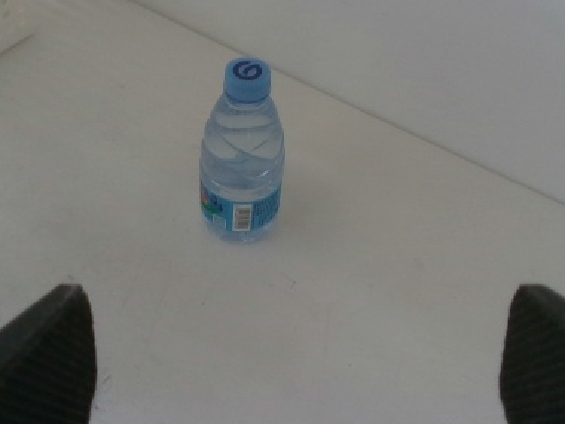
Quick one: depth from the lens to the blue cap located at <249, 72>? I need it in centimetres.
44.6 cm
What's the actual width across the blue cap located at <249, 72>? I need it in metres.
0.029 m
